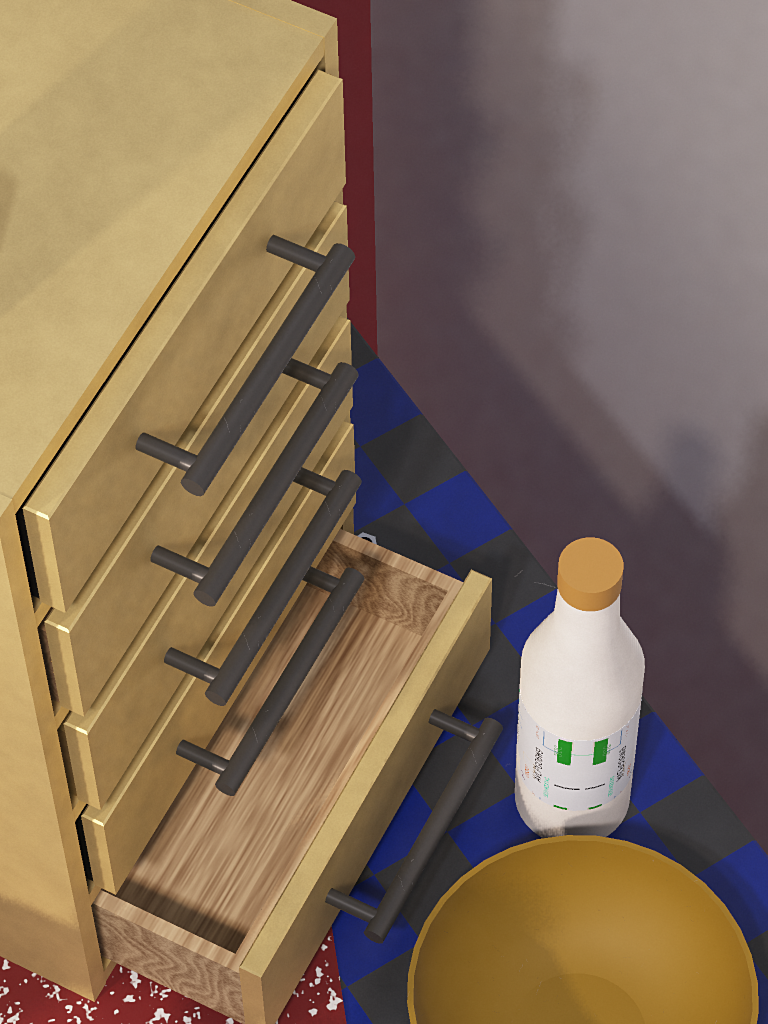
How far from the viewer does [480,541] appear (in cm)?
184.1

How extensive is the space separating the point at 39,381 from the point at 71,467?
0.037m

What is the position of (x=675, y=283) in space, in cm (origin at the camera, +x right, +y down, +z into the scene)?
(18.3, -14.3, 212.1)

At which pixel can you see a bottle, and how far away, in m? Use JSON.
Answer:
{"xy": [579, 702], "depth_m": 1.621}

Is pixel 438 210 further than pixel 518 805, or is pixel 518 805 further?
pixel 438 210

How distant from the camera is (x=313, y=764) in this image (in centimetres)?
175.2

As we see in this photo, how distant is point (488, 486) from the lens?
8.634 feet

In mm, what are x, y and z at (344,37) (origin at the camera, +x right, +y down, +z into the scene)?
(-37, -440, 3140)

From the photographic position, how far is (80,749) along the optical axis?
1496mm

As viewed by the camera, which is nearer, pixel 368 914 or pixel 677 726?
pixel 368 914

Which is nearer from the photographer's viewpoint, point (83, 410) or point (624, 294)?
point (83, 410)

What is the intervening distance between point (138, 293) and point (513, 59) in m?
0.853

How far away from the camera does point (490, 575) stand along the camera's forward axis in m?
1.830

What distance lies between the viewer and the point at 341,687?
1.776 metres

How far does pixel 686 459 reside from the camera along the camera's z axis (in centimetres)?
224.6

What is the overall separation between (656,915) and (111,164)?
518 mm

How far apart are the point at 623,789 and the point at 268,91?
465 mm

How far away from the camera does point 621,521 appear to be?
2.411 m
